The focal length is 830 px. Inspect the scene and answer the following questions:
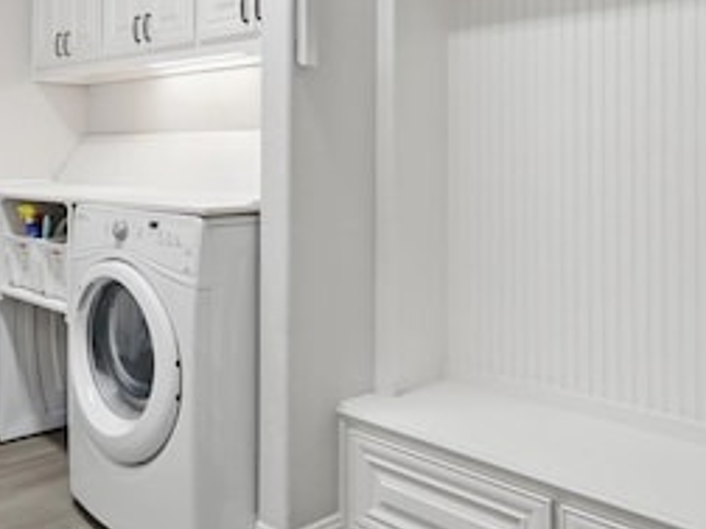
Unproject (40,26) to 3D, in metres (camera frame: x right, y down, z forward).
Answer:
(-1.42, -1.08, 3.52)

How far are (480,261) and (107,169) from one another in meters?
1.87

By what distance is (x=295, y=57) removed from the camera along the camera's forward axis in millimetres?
2068

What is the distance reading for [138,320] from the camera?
2350mm

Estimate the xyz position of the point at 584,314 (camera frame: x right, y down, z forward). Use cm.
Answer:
(58, 11, 232)

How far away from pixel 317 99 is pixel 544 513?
1.08 m

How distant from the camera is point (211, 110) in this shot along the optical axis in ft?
10.6

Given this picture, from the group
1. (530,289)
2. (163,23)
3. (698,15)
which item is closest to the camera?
(698,15)

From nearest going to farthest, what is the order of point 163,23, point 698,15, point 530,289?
point 698,15 → point 530,289 → point 163,23

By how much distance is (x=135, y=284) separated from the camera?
7.28 feet

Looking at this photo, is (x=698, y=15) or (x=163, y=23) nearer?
(x=698, y=15)

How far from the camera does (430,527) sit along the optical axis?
85.5 inches

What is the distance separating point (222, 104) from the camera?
10.5 feet

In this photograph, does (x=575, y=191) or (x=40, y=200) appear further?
(x=40, y=200)

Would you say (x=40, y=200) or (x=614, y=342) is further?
(x=40, y=200)

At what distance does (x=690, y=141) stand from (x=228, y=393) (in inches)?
50.6

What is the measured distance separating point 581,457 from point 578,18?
108cm

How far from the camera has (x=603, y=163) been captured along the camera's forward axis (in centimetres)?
224

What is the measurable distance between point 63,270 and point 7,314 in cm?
44

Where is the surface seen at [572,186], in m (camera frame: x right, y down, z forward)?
(0.56, -0.22, 2.30)

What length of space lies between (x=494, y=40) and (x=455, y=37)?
122 millimetres

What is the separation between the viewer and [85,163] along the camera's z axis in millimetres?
3728

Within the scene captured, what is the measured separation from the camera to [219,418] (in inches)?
86.0
